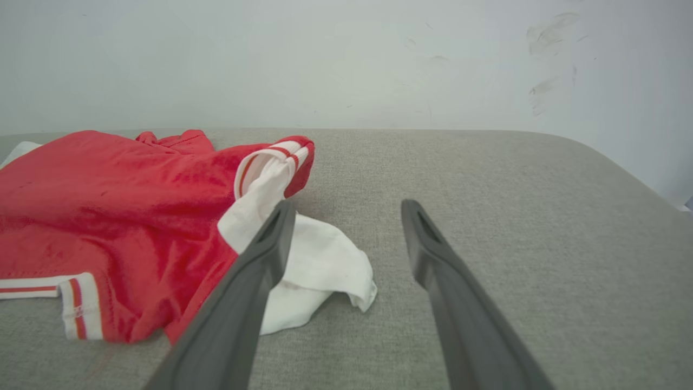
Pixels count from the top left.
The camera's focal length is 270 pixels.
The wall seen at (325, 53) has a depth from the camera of 0.477 metres.
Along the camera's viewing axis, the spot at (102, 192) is 0.184 metres out.
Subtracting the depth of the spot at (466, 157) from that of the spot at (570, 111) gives 0.204 metres.
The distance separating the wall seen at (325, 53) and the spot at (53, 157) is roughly 0.405 metres.
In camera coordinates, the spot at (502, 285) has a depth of 0.171 metres.
